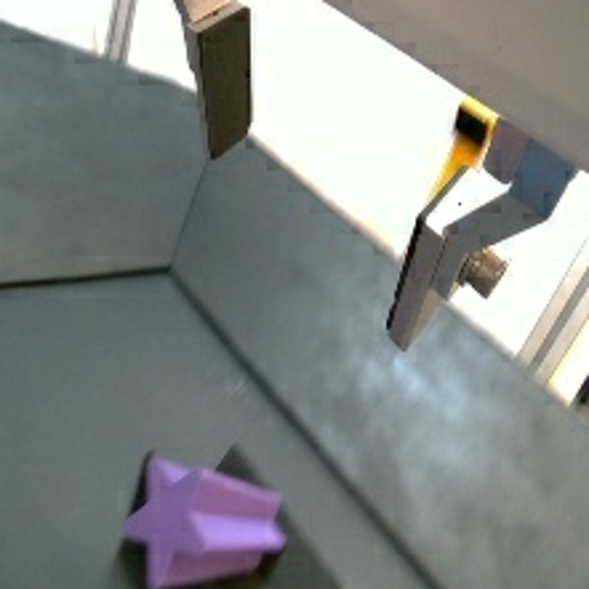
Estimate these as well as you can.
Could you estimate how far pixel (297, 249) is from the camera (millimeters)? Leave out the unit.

554

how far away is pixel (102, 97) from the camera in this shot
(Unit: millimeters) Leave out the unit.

504

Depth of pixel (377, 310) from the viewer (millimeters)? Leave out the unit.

508

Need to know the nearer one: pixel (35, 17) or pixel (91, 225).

pixel (91, 225)

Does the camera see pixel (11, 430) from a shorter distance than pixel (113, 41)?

Yes.

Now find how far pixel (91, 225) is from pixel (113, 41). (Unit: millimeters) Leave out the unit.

567

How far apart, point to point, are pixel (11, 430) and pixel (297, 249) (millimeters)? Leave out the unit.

352

